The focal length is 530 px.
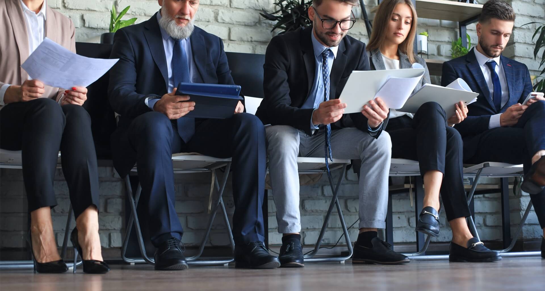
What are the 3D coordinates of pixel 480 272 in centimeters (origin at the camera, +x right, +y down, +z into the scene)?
(53, 33, 137)

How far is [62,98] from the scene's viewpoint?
1967mm

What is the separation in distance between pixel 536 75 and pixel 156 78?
257cm

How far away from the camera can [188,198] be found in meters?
2.95

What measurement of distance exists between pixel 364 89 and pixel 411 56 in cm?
88

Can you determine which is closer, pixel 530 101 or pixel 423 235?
pixel 530 101

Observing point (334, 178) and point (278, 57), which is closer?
point (278, 57)

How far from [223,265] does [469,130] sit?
134cm

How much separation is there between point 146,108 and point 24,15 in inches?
25.9

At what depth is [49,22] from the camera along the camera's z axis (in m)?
2.15

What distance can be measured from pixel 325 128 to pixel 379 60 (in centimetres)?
62

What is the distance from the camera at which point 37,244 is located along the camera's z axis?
1553mm

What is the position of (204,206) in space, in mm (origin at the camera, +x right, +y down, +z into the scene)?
(-380, 341, 2969)

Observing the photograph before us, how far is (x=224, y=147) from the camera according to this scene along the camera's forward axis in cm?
198

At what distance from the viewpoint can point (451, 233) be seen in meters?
3.41

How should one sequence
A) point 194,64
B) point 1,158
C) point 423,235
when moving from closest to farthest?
point 1,158
point 194,64
point 423,235

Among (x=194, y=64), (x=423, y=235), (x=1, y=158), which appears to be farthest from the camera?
(x=423, y=235)

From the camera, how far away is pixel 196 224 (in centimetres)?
295

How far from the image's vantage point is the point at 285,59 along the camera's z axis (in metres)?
2.24

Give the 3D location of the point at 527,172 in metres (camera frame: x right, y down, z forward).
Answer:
(1.12, 0.12, 2.33)

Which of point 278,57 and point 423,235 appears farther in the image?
point 423,235

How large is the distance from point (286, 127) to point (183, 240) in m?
1.18

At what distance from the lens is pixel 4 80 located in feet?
6.65
